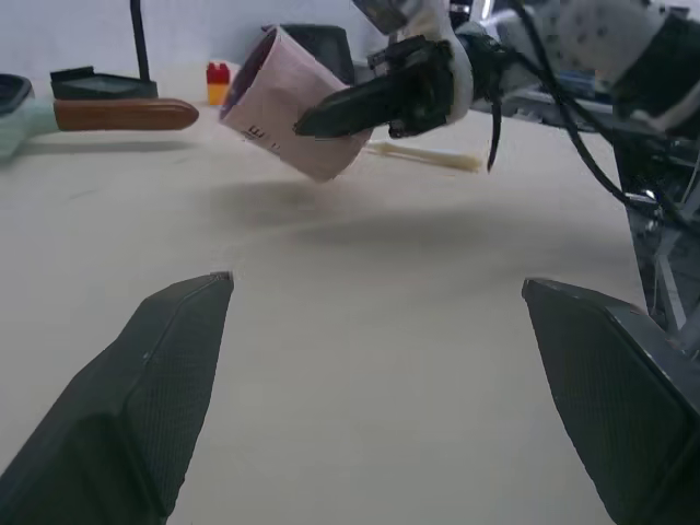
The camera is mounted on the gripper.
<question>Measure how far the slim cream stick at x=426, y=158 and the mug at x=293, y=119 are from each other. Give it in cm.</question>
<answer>Around 23 cm</answer>
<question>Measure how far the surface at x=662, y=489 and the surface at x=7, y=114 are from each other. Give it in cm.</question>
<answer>Around 50 cm</answer>
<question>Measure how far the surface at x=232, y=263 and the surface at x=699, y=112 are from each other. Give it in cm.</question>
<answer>Around 34 cm</answer>
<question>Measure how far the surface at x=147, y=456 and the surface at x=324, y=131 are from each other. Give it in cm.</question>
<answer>Around 29 cm</answer>
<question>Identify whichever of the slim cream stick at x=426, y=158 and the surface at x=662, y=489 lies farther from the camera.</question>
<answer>The slim cream stick at x=426, y=158</answer>
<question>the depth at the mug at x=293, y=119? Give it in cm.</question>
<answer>Around 32 cm</answer>
